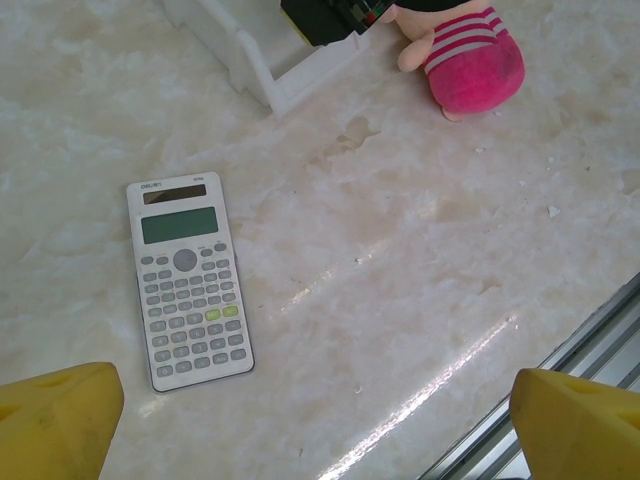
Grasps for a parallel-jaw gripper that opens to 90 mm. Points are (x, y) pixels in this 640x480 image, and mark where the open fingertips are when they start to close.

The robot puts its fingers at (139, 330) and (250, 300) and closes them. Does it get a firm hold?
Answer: Yes

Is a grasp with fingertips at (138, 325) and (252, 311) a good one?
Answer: Yes

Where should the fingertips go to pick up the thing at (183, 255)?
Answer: [[134, 289], [244, 268]]

